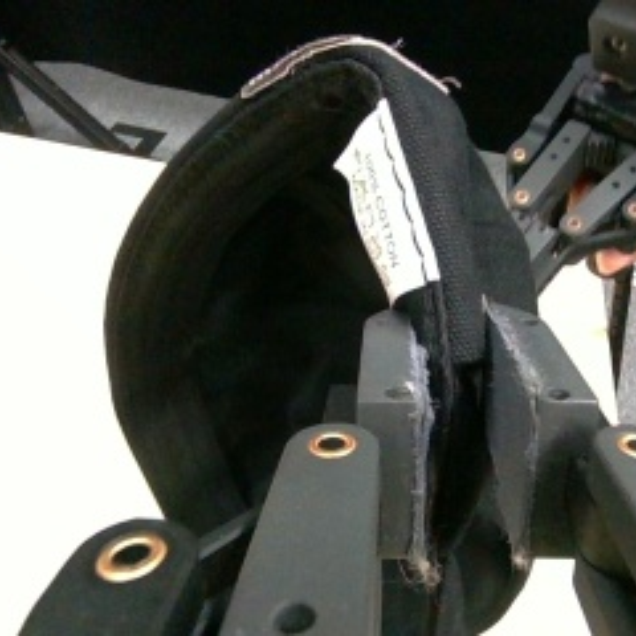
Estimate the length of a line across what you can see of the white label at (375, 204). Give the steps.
Physical size ≈ 1.3 cm
Opposite edges: (352, 212), (416, 192)
Size in the image = sqrt((416 - 352)^2 + (212 - 192)^2) = 67 px
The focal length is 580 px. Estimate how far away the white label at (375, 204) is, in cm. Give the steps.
Distance from the camera = focal length * physical size / size in the image = 580 * 1.3 / 67 = 11.3 cm
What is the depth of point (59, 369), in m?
0.323
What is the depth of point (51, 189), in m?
0.416
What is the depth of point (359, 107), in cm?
12.2
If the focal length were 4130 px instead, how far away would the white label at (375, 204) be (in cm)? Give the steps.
Distance from the camera = focal length * physical size / size in the image = 4130 * 1.3 / 67 = 80.1 cm
